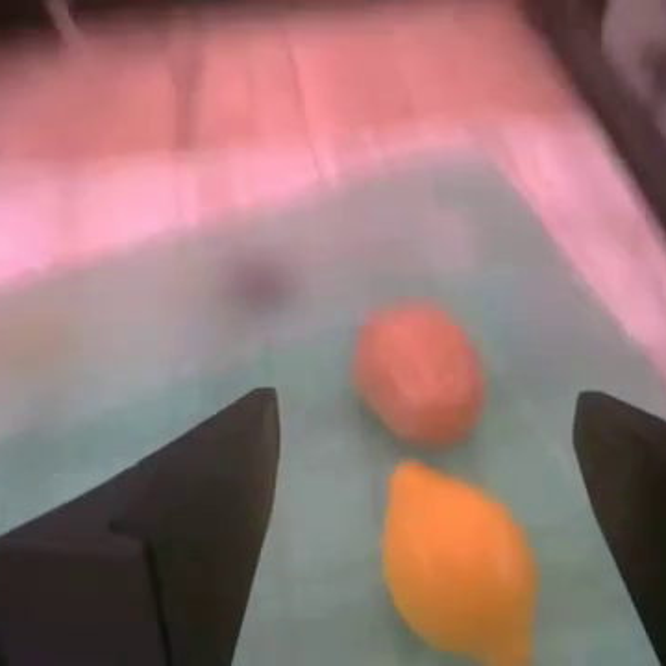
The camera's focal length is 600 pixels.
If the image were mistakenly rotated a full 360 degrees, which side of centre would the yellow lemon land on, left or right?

Right

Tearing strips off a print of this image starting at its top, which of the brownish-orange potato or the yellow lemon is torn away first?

The brownish-orange potato

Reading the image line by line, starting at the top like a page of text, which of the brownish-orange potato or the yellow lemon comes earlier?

The brownish-orange potato

